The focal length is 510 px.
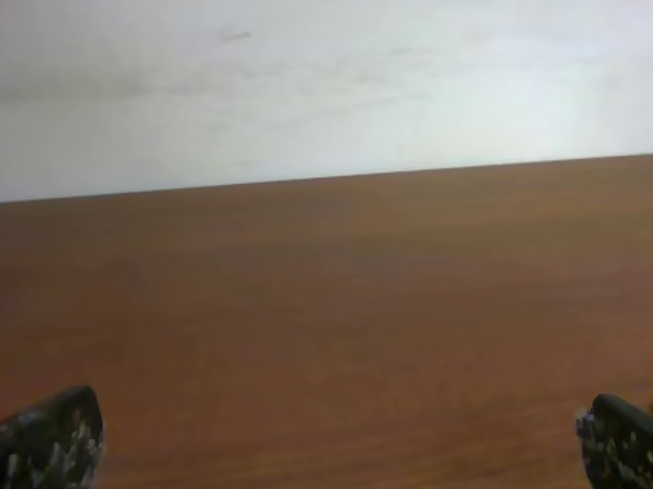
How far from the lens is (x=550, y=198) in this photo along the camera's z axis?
0.543 m

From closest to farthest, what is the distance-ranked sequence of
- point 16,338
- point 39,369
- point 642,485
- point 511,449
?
point 642,485 → point 511,449 → point 39,369 → point 16,338

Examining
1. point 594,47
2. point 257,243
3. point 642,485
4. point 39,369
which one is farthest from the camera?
point 594,47

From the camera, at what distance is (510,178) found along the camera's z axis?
23.31 inches

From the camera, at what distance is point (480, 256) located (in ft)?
1.481

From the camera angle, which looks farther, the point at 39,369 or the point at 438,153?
the point at 438,153

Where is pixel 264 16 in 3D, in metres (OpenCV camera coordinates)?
(-0.066, -0.243, 0.537)

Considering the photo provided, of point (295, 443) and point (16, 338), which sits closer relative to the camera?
point (295, 443)

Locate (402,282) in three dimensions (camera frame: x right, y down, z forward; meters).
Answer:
(0.065, 0.032, 0.424)

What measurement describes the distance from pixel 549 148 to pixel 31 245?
1.964ft

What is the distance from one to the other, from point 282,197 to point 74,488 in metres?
0.500

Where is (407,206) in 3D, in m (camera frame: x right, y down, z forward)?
(0.088, -0.041, 0.544)

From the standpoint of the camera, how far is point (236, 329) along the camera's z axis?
0.384 metres

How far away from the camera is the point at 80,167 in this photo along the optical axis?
0.603 m

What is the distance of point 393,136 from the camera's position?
23.96 inches

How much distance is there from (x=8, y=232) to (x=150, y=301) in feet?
0.736

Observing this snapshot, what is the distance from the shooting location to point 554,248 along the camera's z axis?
0.455m

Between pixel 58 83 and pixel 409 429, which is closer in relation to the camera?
pixel 409 429

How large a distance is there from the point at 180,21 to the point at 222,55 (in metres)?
0.053

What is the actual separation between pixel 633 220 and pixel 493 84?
220 mm

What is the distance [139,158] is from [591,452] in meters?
0.593

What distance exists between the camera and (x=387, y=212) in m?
0.532

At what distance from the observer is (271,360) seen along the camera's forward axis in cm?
35.2
